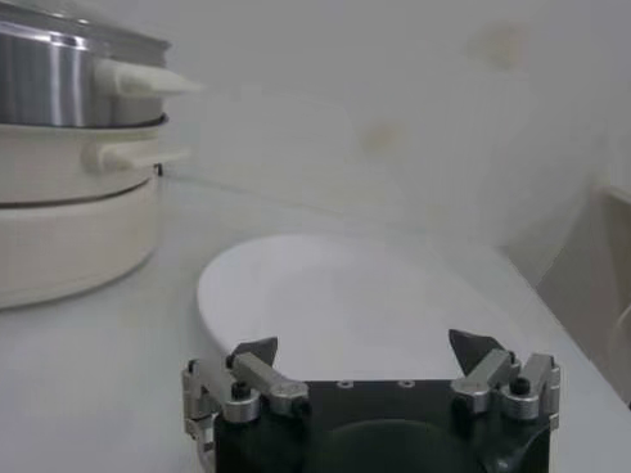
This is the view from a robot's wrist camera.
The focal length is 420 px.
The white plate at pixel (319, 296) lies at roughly 456 millimeters from the camera.
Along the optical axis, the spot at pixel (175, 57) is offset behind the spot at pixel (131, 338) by 370 millimeters.
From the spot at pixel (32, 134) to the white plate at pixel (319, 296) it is 283 millimeters.
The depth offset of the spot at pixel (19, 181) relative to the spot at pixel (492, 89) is -360 millimeters.
